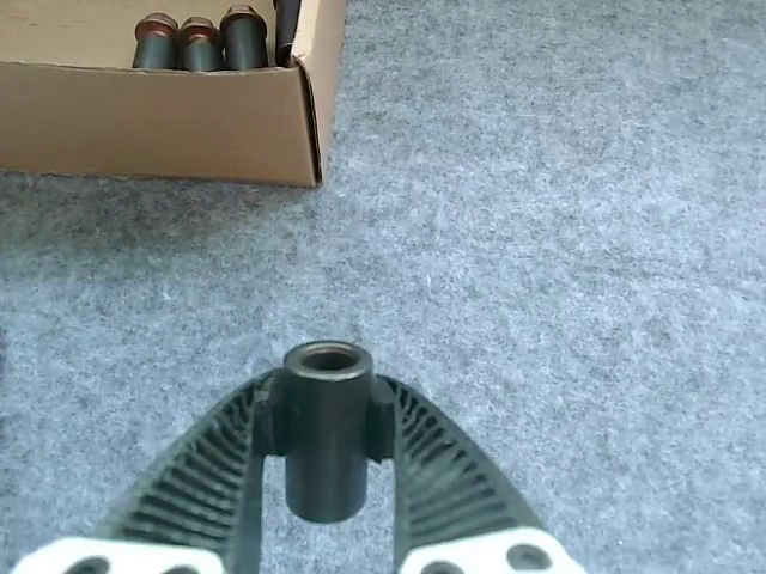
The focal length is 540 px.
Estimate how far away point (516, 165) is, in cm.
22.0
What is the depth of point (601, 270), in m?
0.205
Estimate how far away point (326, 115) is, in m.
0.207
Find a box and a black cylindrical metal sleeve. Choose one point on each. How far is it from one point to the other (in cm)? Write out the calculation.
Box: at (80, 113), depth ≈ 17.5 cm
Black cylindrical metal sleeve: at (326, 377), depth ≈ 10.8 cm
Offset in the image plane ≈ 11.5 cm
Depth offset = 17.5 - 10.8 = 6.7 cm
Distance = √(offset in the image plane² + depth offset²) = √(11.5² + 6.7²) = 13.3 cm
